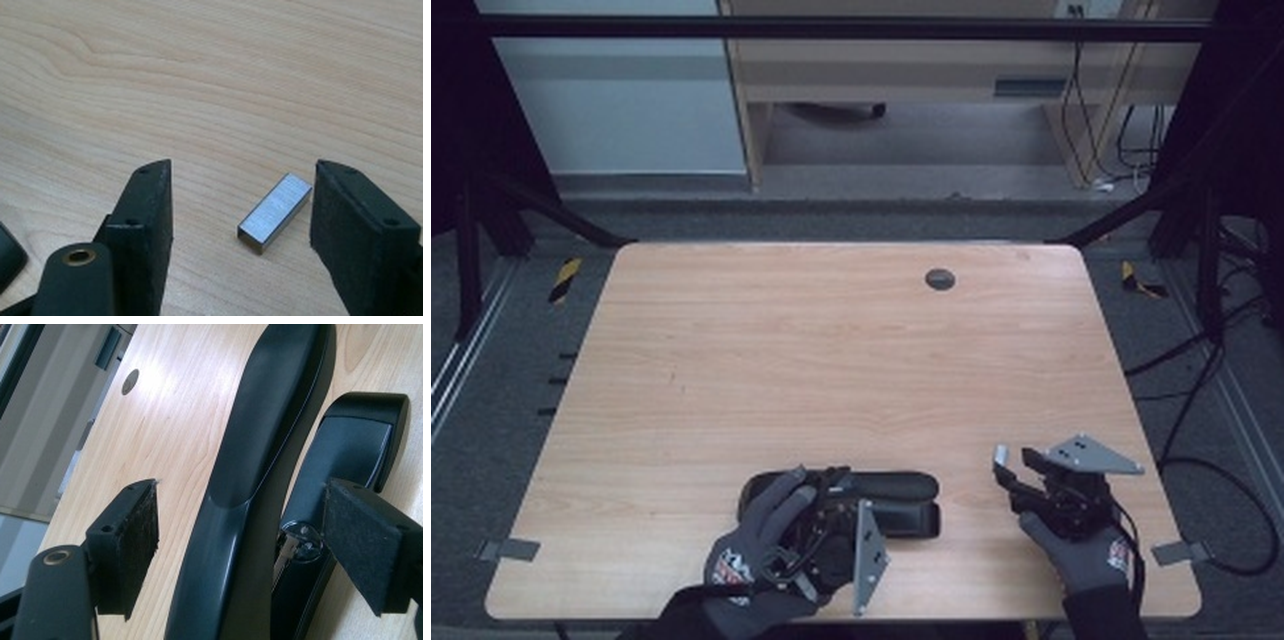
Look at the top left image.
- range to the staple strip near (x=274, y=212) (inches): 6.2
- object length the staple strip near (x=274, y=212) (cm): 3.6
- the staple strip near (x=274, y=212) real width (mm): 13
